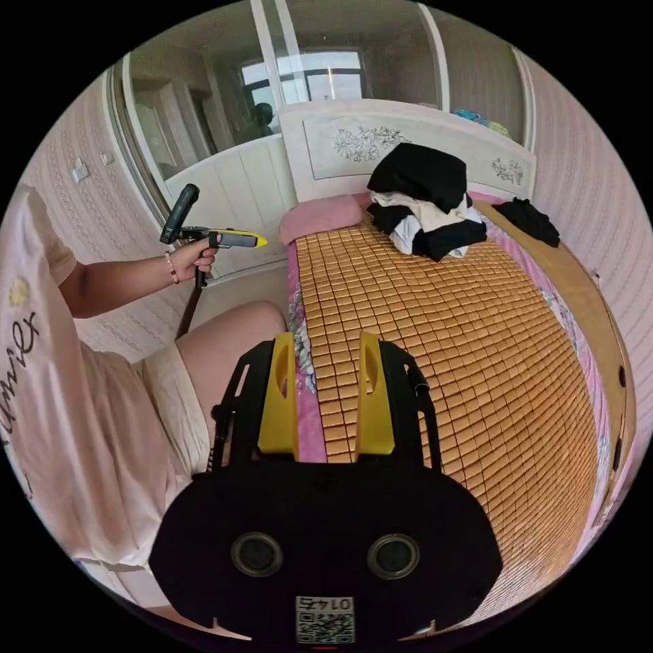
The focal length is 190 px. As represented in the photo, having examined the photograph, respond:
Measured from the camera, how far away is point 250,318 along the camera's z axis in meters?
0.383

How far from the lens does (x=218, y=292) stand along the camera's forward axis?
127.4cm

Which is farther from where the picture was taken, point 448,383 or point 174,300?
point 174,300

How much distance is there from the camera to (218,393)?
293 millimetres

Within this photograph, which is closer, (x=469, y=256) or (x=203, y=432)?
(x=203, y=432)

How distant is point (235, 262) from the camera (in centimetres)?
122.2

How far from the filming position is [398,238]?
0.450m

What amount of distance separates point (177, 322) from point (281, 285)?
755 mm

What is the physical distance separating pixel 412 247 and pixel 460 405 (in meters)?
0.423

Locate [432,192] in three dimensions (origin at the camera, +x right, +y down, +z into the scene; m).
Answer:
(0.236, -0.318, 0.321)

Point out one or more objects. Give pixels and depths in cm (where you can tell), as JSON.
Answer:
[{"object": "bare leg", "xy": [228, 340], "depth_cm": 33.5}, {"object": "white headboard", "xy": [381, 146]}, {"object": "pale pink shirt", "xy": [41, 381]}, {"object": "bamboo mat", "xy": [435, 326], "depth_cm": 37.7}]

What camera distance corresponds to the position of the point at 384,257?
19.87 inches

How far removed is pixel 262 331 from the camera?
383 millimetres

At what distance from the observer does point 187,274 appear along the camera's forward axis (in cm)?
30.9

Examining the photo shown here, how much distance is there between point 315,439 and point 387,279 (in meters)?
0.396

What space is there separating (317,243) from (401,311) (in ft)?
1.144

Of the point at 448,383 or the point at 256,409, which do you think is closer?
the point at 256,409

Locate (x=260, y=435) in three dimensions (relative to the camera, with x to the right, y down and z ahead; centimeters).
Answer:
(-2.5, 3.7, 6.1)
